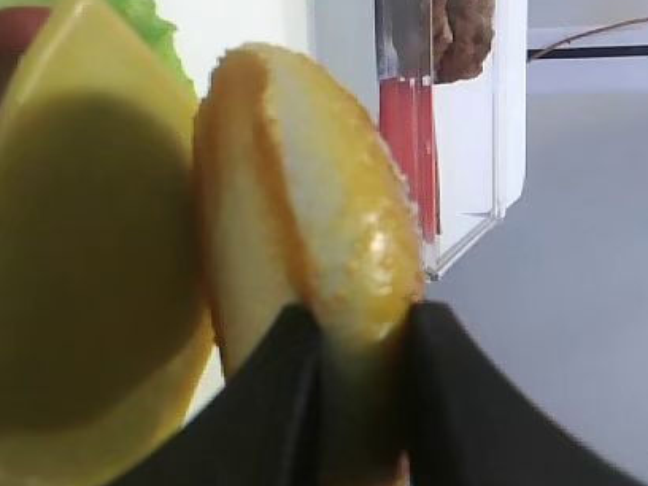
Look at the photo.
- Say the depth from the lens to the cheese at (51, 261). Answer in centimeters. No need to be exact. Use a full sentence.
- In camera coordinates, the cheese at (51, 261) has a depth of 15 centimeters.
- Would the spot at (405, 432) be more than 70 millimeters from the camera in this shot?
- yep
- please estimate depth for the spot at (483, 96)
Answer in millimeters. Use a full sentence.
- Relative to the camera, the spot at (483, 96) sits at a depth of 451 millimeters.
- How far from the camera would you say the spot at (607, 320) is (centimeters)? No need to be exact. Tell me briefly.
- The depth of the spot at (607, 320) is 191 centimeters.
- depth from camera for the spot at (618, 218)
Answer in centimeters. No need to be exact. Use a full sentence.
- Along the camera's viewing axis, the spot at (618, 218) is 185 centimeters out.
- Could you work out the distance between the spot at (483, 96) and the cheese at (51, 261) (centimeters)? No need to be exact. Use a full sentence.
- Measured point to point, the spot at (483, 96) and the cheese at (51, 261) are 35 centimeters apart.
